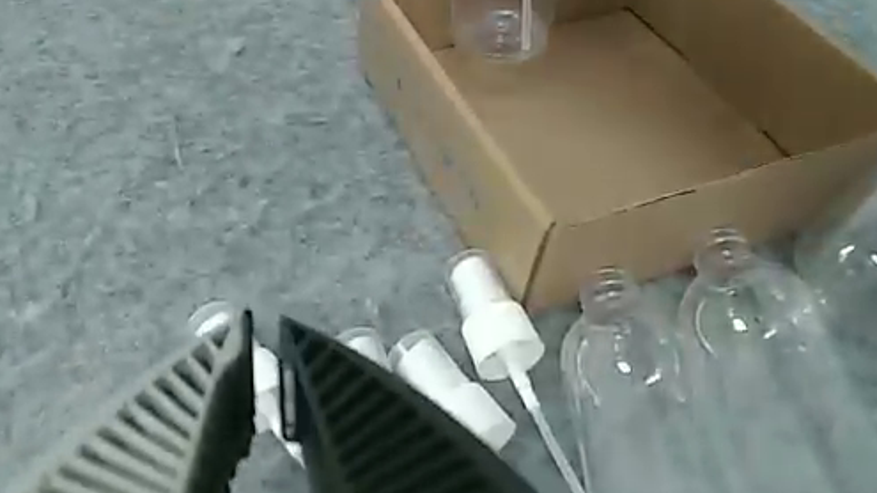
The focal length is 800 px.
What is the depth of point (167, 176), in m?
0.366
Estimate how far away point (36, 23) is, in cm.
44.4
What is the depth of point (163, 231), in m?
0.344
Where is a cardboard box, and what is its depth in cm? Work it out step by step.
Position in the image: (457, 155)
Edge pixels: (412, 153), (820, 33)
Span in pixels = √((820 - 412)² + (153 - 33)²) = 425 px
Physical span ≈ 18.3 cm
Depth = focal length × physical span / span in pixels = 800 × 18.3 / 425 = 34.4 cm
